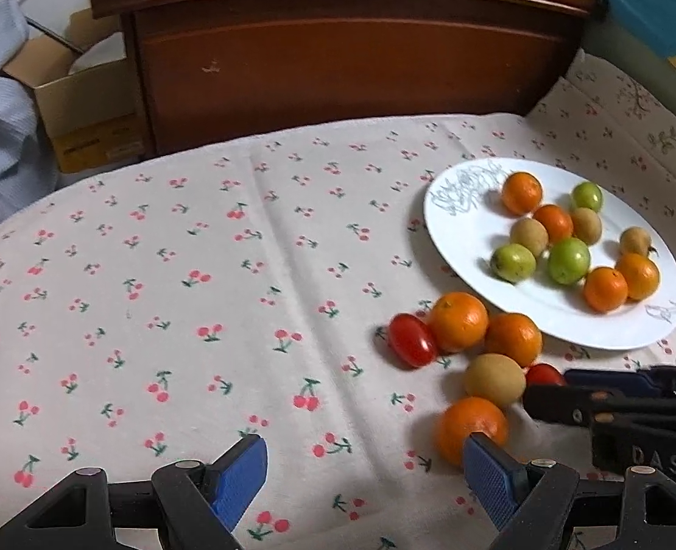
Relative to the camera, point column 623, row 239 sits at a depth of 29.3cm.
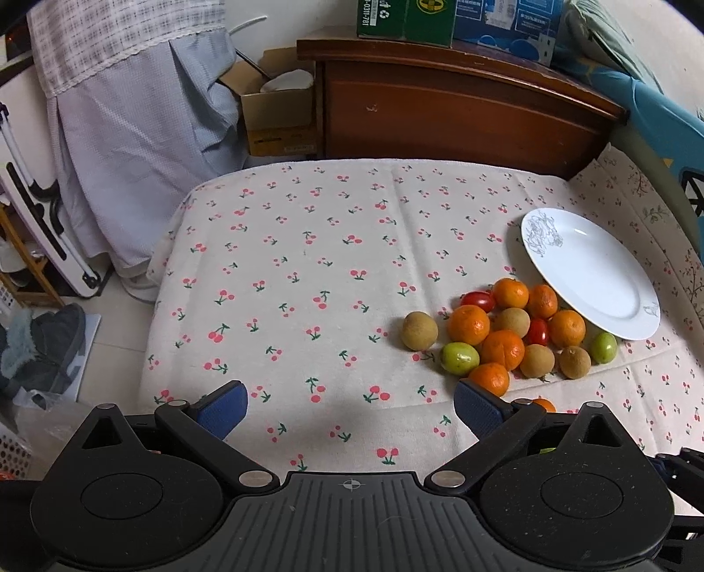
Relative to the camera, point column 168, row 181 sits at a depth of 48.2cm.
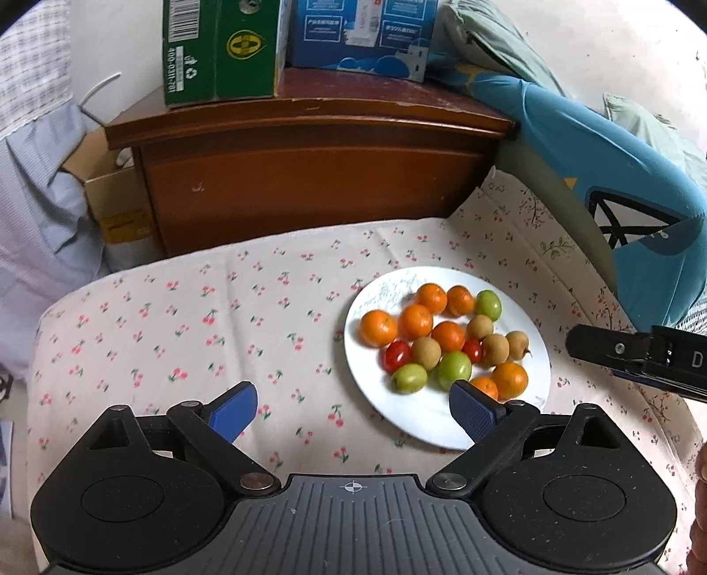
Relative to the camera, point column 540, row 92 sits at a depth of 31.4cm.
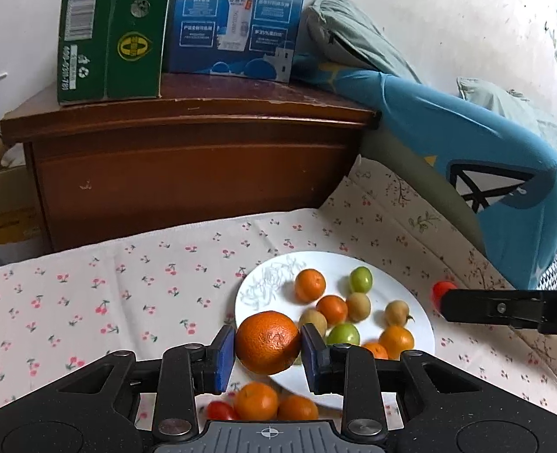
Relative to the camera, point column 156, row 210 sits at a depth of 39.7cm.
